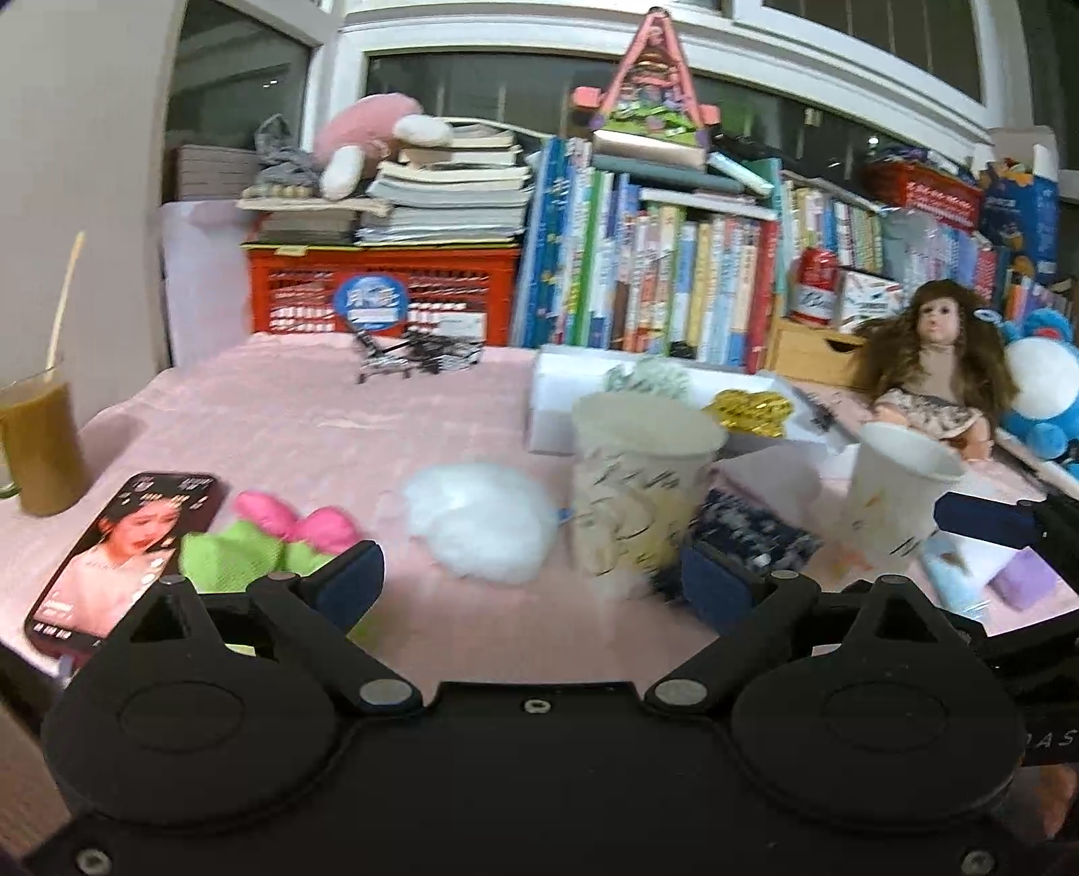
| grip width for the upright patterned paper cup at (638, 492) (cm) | 6.1 |
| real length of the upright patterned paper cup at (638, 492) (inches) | 4.3 |
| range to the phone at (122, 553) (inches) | 7.9 |
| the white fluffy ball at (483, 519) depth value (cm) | 24.2 |
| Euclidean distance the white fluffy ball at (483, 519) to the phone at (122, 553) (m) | 0.208 |
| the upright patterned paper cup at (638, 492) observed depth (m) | 0.216 |
